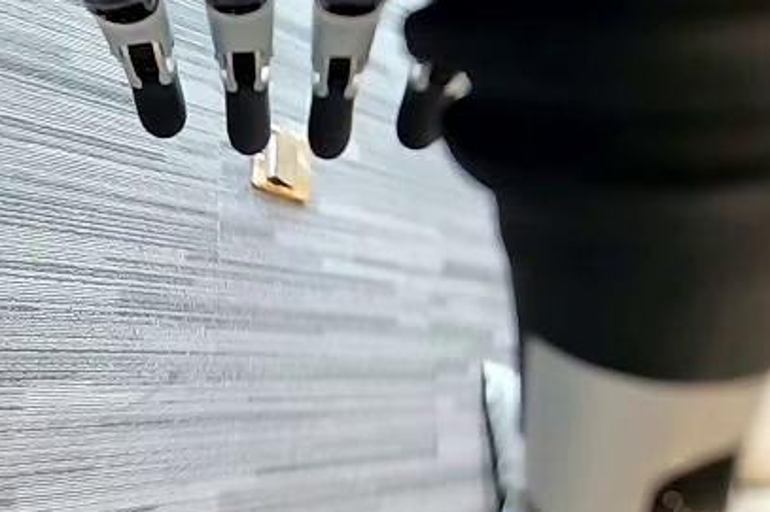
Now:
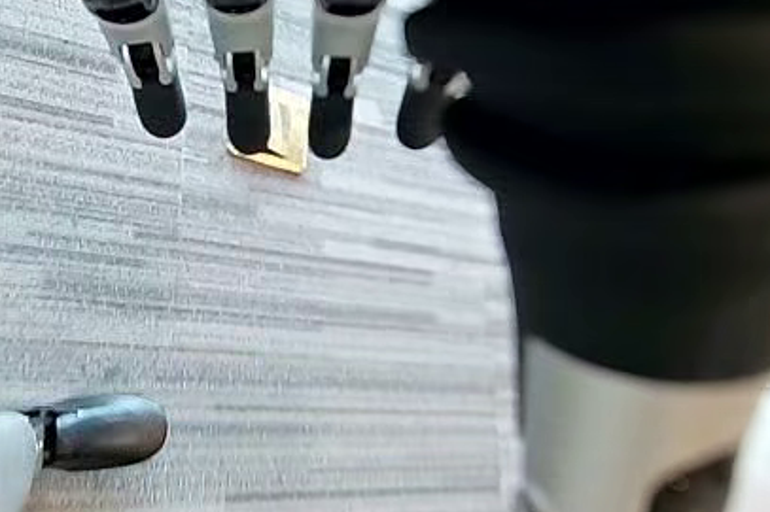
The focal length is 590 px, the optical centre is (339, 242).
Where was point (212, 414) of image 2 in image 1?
[246, 406]
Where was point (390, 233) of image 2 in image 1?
[368, 252]
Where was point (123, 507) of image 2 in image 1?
[187, 483]
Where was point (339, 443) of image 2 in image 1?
[334, 422]
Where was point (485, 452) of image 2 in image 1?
[428, 425]
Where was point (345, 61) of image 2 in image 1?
on the gripper
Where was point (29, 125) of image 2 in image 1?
[100, 161]
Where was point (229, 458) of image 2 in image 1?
[259, 439]
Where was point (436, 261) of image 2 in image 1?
[398, 274]
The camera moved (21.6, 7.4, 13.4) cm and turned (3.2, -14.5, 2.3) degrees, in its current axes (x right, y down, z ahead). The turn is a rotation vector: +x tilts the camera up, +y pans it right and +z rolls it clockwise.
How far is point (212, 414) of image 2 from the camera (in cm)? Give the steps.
Match in image 1: (246, 406)
Lens distortion: small
With the camera's turn undone = (246, 406) rotated by (-3.2, 14.5, -2.3) degrees = (403, 442)
Disparity in x = 403 - 212 = 191 px
Pixels from centre = 403 - 339 = 64 px
Depth = (focal length · move right - pixels from centre · move ahead) / disparity = (590 · 21.6 - 64 · 13.4) / 191 = (12744 - 857.6) / 191 = 11886.4 / 191 = 62.2 cm
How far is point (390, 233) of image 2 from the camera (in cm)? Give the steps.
Match in image 1: (368, 252)
Lens distortion: small
With the camera's turn undone = (368, 252) rotated by (-3.2, 14.5, -2.3) degrees = (524, 282)
Disparity in x = 524 - 390 = 134 px
Pixels from centre = 524 - 339 = 185 px
Depth = (focal length · move right - pixels from centre · move ahead) / disparity = (590 · 21.6 - 185 · 13.4) / 134 = (12744 - 2479) / 134 = 10265 / 134 = 76.6 cm
